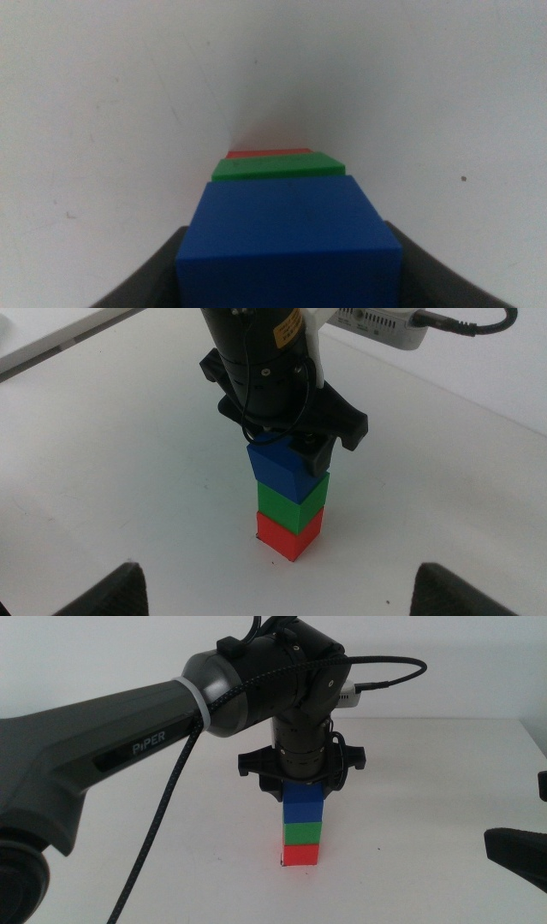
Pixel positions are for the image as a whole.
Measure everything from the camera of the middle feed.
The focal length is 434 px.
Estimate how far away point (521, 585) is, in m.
0.45
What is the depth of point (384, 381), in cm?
64.9
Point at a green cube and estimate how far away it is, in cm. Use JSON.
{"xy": [290, 505], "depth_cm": 39.5}
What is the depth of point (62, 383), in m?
0.67
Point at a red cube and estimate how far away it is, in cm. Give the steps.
Pixel: (286, 536)
Edges: (258, 537), (317, 534)
Size in pixels = √((317 − 258)² + (537 − 534)²) = 59 px
Real size ≈ 6.5 cm
Distance from the camera = focal length × real size / size in pixels = 434 × 6.5 / 59 = 47.8 cm
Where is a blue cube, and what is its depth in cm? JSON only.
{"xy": [282, 468], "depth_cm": 35.2}
